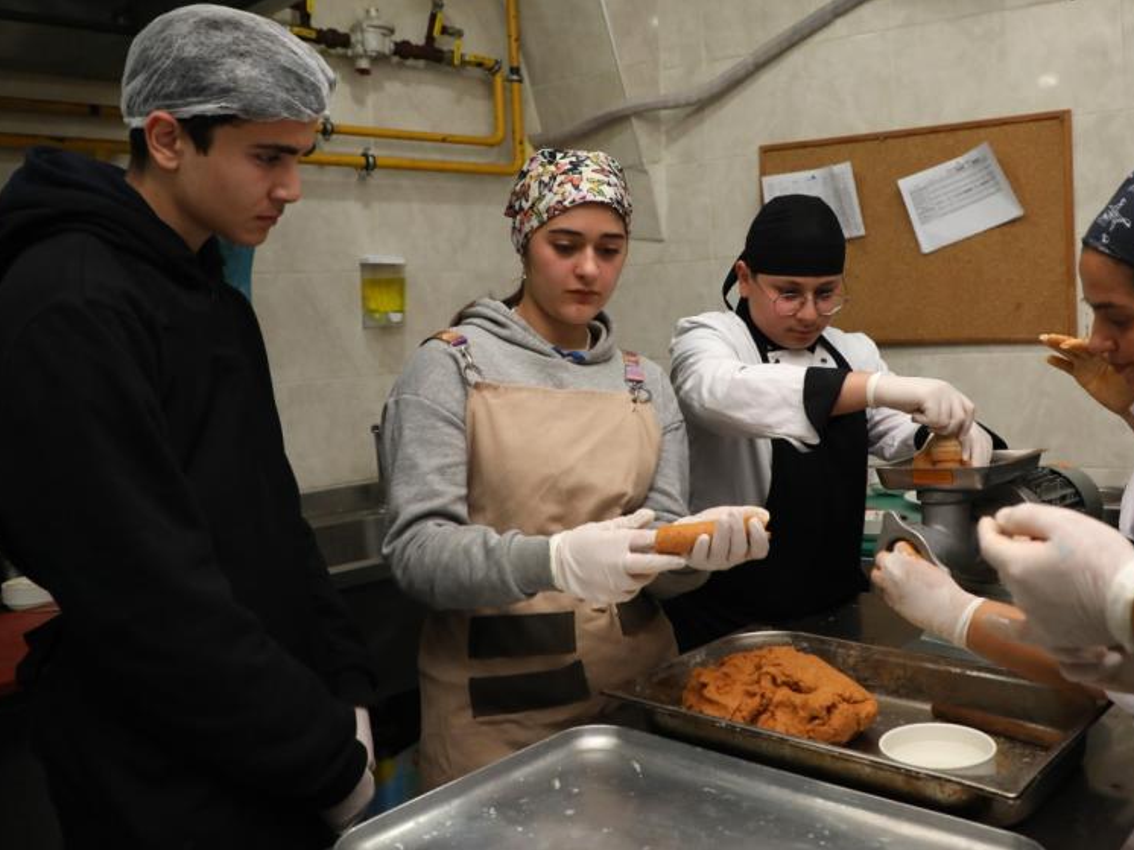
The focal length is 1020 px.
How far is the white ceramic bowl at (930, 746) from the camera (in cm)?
147.4
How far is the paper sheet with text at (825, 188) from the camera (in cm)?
376.3
